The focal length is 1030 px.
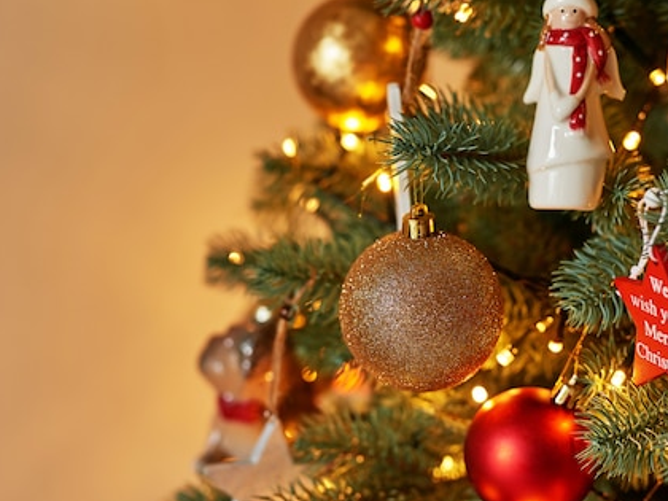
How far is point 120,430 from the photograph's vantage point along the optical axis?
4.21 ft

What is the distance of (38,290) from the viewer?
3.94ft

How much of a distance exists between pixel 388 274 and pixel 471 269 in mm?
45

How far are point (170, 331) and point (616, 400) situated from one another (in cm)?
85

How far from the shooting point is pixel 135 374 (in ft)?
4.21

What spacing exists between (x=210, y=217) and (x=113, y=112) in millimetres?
180

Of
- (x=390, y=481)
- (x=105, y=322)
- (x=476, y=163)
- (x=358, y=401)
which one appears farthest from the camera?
(x=105, y=322)

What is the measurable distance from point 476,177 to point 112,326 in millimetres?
778

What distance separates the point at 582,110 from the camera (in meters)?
0.53

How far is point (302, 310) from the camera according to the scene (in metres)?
0.77

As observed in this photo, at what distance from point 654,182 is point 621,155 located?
43 mm

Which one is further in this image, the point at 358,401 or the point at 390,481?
the point at 358,401

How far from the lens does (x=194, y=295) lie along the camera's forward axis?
1310 millimetres

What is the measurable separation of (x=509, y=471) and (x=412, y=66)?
263mm

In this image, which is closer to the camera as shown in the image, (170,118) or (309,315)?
(309,315)

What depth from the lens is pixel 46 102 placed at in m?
1.18

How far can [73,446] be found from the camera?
126 centimetres

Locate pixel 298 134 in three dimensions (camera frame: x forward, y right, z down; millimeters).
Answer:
(893, -31, -100)

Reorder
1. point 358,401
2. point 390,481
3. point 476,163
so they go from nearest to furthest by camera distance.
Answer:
1. point 476,163
2. point 390,481
3. point 358,401

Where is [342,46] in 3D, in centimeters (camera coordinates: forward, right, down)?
(78, 1, -15)

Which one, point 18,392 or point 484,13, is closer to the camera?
point 484,13

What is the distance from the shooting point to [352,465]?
0.72 m

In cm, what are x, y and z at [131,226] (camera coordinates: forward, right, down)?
(125, -25, -3)
